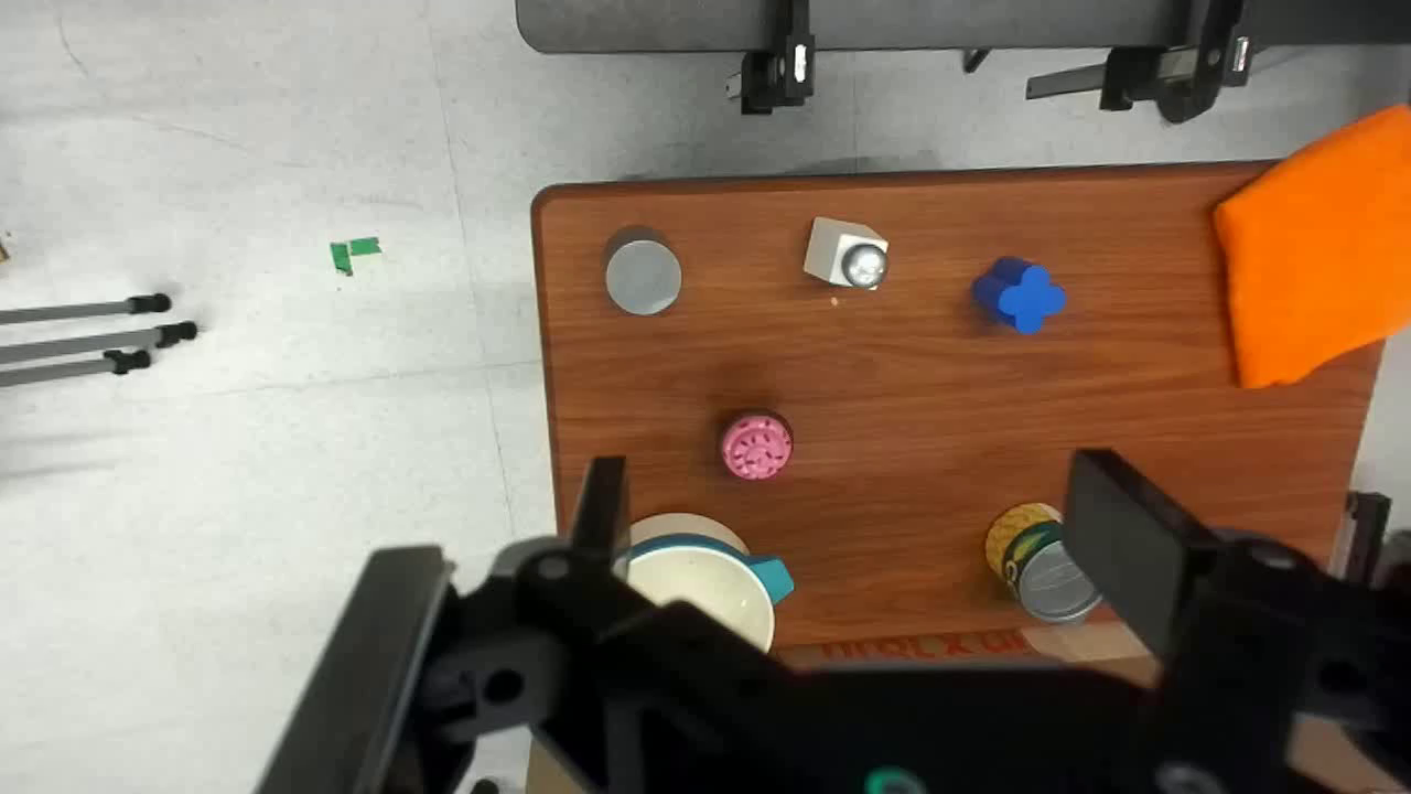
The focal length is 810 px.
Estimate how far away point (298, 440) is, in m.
1.287
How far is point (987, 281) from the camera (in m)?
0.534
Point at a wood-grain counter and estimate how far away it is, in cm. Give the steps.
Position in the image: (937, 379)
Edges: (549, 427), (1370, 399)
Size in the image = sqrt((1370 - 549)^2 + (427 - 399)^2) = 821 px
True size ≈ 60.9 cm
Depth = focal length * true size / size in the image = 810 * 60.9 / 821 = 60.1 cm
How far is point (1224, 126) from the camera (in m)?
1.292
